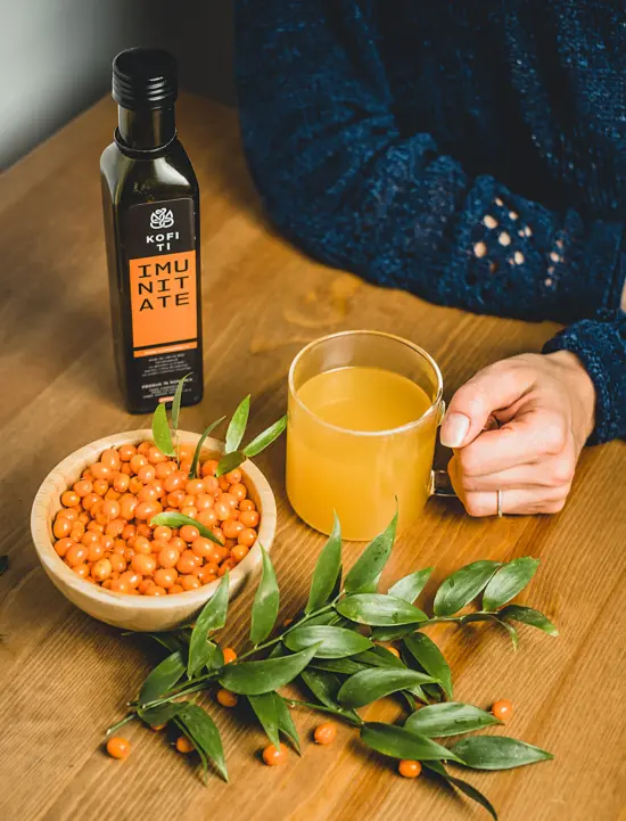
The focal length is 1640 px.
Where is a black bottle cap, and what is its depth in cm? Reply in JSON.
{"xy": [145, 79], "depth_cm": 83.7}
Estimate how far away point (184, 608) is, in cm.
81.9
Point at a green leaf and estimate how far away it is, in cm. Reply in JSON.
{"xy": [497, 753], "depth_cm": 81.4}
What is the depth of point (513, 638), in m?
0.870
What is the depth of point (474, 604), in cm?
90.0
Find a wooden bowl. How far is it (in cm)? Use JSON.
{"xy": [140, 604], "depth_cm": 81.2}
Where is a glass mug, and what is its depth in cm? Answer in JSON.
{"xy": [353, 437], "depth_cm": 87.8}
